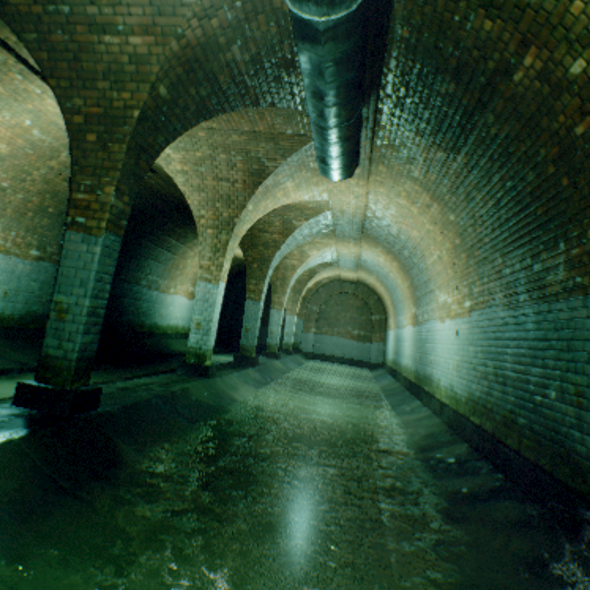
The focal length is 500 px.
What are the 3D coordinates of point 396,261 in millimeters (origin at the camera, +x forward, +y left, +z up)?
(16423, -3151, 1205)

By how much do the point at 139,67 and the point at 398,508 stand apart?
502 centimetres

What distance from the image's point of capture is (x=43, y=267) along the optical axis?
12166 mm

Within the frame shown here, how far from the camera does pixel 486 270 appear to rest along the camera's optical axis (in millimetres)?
7744

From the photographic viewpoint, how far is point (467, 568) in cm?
407

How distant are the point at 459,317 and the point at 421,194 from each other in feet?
7.63

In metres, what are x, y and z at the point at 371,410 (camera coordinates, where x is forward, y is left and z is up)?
(12.18, -1.65, -2.50)

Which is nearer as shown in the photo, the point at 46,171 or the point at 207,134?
the point at 207,134

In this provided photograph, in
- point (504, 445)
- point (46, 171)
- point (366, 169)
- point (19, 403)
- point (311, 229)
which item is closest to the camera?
point (19, 403)

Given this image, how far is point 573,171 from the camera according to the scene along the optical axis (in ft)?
15.0

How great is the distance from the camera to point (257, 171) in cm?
926

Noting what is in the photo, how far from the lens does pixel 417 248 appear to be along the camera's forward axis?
1273 cm

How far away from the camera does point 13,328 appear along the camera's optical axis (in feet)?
37.3

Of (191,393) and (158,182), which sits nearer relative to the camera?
(191,393)

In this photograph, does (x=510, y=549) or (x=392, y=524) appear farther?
(x=392, y=524)

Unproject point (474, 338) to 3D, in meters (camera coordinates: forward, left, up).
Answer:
(8.48, -2.77, -0.60)

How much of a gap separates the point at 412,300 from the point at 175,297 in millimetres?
10566

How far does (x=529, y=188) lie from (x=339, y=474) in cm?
403

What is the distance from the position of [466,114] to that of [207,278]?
5.96 metres

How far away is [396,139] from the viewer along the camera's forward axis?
25.6 feet

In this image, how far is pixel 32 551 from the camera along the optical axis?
306cm

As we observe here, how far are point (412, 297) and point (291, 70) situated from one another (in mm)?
11505

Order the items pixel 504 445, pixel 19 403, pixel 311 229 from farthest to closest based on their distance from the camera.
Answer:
1. pixel 311 229
2. pixel 504 445
3. pixel 19 403
